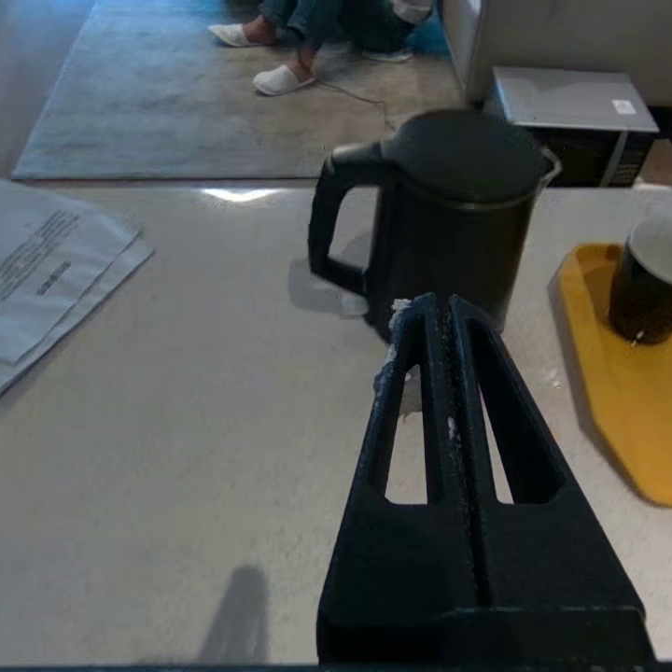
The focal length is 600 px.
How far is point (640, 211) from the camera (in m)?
0.72
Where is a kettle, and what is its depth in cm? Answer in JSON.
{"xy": [461, 169], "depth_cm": 44.4}
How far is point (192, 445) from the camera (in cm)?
49.2
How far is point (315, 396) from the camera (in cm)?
53.1
